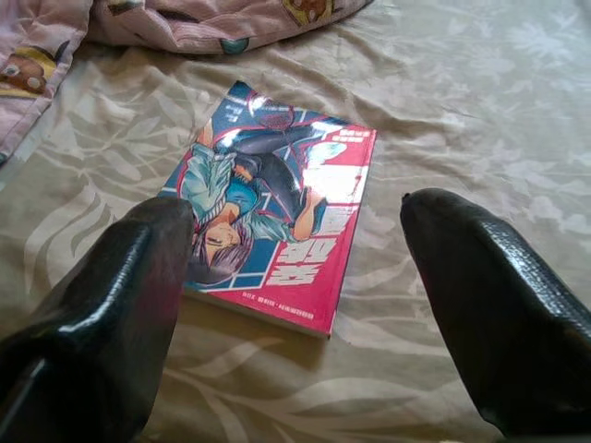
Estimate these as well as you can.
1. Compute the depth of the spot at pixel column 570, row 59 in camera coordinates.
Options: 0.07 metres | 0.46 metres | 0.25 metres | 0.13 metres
0.46 metres
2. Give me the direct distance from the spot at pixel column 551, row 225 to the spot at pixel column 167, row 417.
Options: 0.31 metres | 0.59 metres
0.31 metres
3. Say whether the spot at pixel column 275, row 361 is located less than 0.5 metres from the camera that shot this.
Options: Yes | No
Yes
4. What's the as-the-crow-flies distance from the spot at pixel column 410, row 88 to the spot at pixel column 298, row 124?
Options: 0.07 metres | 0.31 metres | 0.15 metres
0.15 metres
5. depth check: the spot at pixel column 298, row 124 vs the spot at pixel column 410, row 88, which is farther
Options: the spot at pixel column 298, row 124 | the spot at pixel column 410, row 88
the spot at pixel column 410, row 88
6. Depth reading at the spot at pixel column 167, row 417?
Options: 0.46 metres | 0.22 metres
0.22 metres
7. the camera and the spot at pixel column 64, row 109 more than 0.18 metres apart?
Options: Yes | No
Yes
